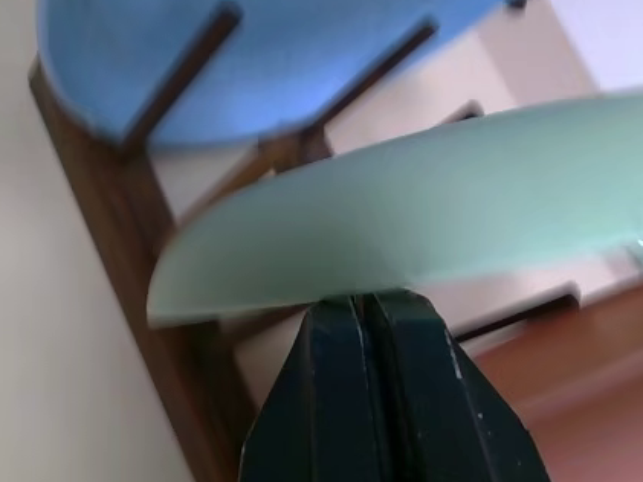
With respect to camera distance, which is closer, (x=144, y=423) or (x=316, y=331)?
(x=316, y=331)

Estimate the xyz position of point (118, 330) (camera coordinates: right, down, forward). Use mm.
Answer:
(-73, 32, 213)

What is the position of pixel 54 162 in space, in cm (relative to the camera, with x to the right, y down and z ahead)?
(-10.0, -2.9, 22.3)

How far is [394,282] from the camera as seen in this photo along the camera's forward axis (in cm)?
8.6

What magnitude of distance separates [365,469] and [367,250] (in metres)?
0.035

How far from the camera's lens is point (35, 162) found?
8.59 inches

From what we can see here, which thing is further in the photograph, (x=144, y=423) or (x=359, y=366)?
(x=144, y=423)

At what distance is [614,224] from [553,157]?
1.2 cm

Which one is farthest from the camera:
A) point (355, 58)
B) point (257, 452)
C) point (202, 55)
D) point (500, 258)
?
point (355, 58)

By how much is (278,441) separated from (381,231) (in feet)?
0.118

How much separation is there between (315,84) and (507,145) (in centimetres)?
17.7

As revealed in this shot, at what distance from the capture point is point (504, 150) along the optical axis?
0.289 ft

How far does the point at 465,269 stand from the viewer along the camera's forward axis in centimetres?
8.6

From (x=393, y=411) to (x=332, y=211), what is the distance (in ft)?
0.111

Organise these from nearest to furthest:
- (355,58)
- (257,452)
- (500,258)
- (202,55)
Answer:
(257,452) < (500,258) < (202,55) < (355,58)

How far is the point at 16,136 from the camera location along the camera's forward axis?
0.217m

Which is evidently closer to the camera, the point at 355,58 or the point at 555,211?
the point at 555,211

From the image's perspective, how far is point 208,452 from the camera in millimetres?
190

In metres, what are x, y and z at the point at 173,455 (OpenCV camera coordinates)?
(-0.052, 0.076, 0.207)

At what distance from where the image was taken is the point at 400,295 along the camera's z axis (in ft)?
0.278

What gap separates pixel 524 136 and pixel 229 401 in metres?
0.144

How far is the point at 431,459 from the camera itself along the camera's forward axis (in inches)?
2.36

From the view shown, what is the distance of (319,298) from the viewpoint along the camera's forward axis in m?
0.088
